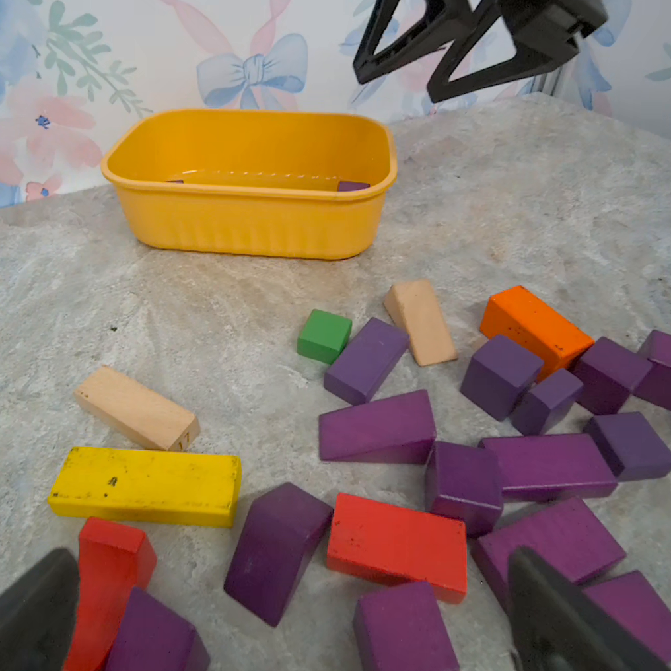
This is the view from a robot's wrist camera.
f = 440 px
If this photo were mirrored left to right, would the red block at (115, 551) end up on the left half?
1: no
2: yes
1
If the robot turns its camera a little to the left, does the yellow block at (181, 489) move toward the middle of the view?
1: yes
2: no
1
